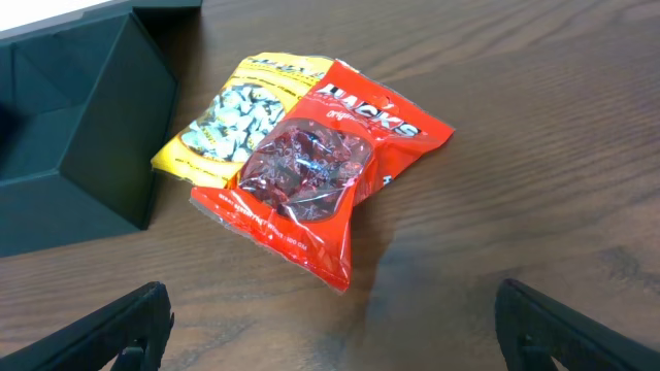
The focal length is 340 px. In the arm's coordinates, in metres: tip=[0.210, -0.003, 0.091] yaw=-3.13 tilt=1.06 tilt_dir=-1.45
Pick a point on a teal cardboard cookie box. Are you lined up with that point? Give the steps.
Teal cardboard cookie box: pixel (74, 186)
Going straight down, the gripper lands at: (365, 359)
Offset right in the picture ~ -0.162 m
Offset up in the picture ~ 0.088 m
Picture right, in the arm's axes = (cos(yaw), sin(yaw)) = (cos(-3.13), sin(-3.13)) = (-1.000, -0.012)
Picture up, in the arm's axes = (-sin(yaw), cos(yaw)) = (0.012, -1.000)
Move = offset right * picture right + offset up * picture up = -0.162 * (-1.000, -0.012) + 0.088 * (0.012, -1.000) = (0.163, -0.086) m
Goal = tip + move = (0.210, -0.003) + (0.163, -0.086) = (0.373, -0.089) m
Distance to move = sqrt(0.163**2 + (-0.086)**2) = 0.184 m
Lined up (within 0.02 m)? 0.184 >= 0.02, so no
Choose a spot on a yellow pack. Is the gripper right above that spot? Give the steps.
Yellow pack: pixel (204, 154)
Going straight down, the gripper lands at: (365, 359)
Offset right in the picture ~ -0.111 m
Offset up in the picture ~ 0.140 m
Picture right, in the arm's axes = (cos(yaw), sin(yaw)) = (cos(-3.13), sin(-3.13)) = (-1.000, -0.012)
Picture up, in the arm's axes = (-sin(yaw), cos(yaw)) = (0.012, -1.000)
Move = offset right * picture right + offset up * picture up = -0.111 * (-1.000, -0.012) + 0.140 * (0.012, -1.000) = (0.113, -0.139) m
Goal = tip + move = (0.210, -0.003) + (0.113, -0.139) = (0.323, -0.142) m
Distance to move = sqrt(0.113**2 + (-0.139)**2) = 0.179 m
Lined up (within 0.02 m)? 0.179 >= 0.02, so no
